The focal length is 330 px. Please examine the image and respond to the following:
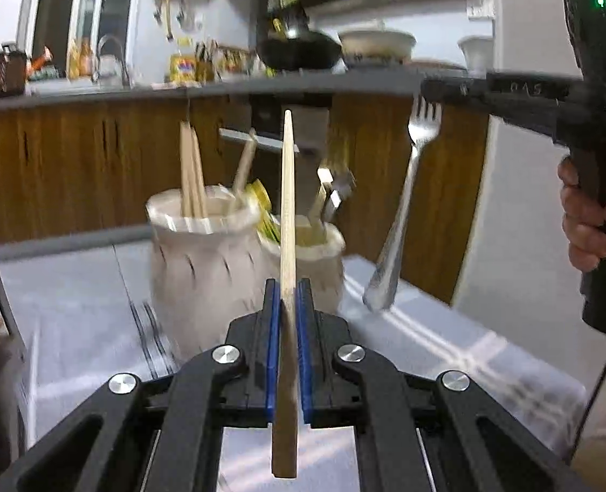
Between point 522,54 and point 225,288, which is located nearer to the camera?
point 225,288

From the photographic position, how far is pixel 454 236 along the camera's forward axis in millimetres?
535

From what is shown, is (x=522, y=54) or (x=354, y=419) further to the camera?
(x=522, y=54)

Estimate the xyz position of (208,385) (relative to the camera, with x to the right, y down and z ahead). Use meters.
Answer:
(-0.021, 0.032, 0.069)

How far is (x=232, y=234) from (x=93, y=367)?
17.6cm

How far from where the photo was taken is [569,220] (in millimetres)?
162

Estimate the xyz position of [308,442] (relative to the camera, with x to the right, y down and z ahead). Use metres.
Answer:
(0.006, 0.140, 0.205)

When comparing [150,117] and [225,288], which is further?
[150,117]

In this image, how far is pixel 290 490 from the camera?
16.8 cm

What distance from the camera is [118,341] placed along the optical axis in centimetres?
26.8

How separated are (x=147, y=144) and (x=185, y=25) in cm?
98.2

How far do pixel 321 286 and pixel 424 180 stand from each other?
1.248ft

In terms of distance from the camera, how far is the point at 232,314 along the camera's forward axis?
0.234 metres

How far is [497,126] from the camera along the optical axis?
0.333 meters

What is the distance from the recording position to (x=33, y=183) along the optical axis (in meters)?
1.151

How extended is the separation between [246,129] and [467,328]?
946 mm

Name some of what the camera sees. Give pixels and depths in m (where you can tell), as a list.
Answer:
- wooden chopstick (287, 202)
- silver fork (403, 213)
- white ceramic utensil holder (203, 272): 0.216 m

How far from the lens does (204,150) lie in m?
1.409
